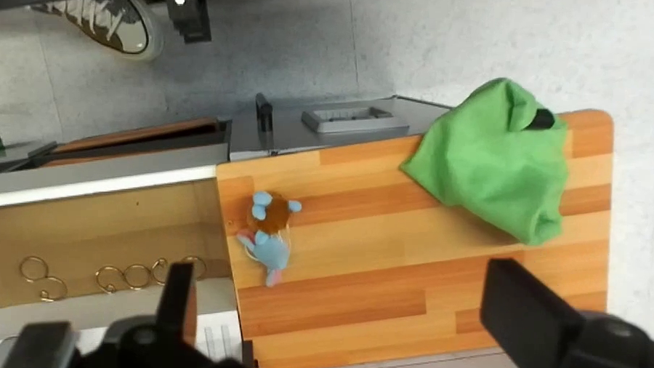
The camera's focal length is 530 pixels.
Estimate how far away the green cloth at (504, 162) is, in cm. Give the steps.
Actual size ~ 13.5 cm
Edges: (443, 115), (560, 205)
Apparent size = sqrt((560 - 443)**2 + (205 - 115)**2) = 148 px
Depth = focal length * actual size / apparent size = 530 * 13.5 / 148 = 48.3 cm
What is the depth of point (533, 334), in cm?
13.4
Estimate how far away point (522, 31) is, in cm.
105.9
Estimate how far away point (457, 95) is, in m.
1.10
